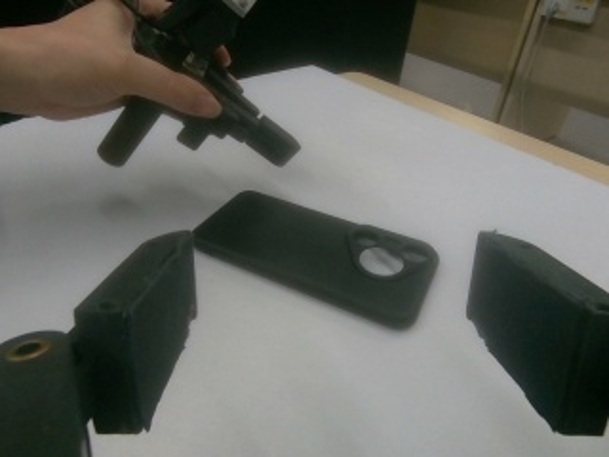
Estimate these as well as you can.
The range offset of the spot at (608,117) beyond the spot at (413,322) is 118.6 centimetres.
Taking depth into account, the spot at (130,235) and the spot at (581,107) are 168.6 centimetres apart.
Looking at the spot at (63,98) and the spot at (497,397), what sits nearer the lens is the spot at (497,397).
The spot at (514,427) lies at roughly 20.0 centimetres from the camera.
